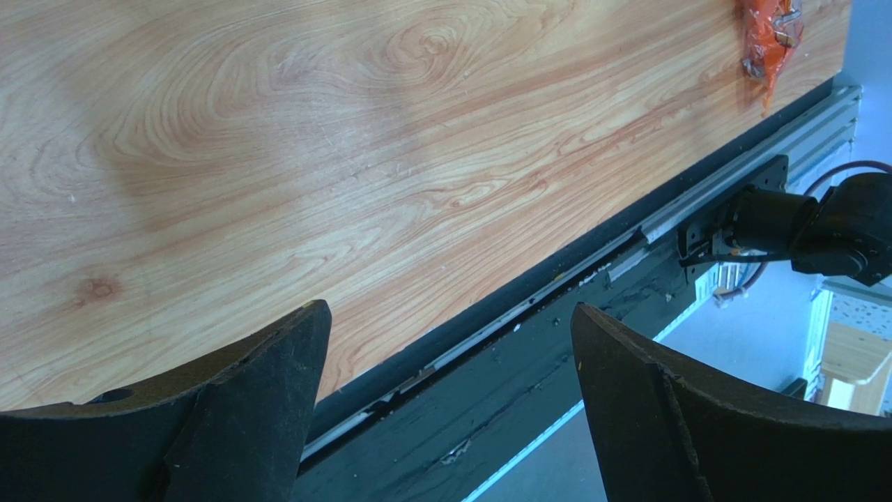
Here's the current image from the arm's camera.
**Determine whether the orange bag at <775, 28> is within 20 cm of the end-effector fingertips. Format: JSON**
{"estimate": false}

